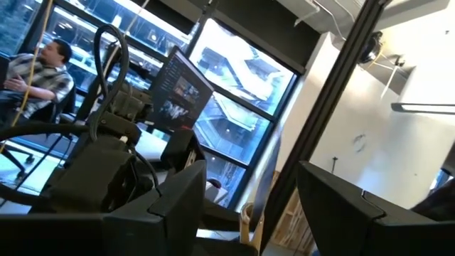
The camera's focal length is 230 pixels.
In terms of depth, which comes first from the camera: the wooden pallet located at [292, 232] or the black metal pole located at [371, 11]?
the black metal pole

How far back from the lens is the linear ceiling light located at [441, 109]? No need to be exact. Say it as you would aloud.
two hundred twenty-nine centimetres

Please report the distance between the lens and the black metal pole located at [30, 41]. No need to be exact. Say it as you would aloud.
two hundred fifty-nine centimetres

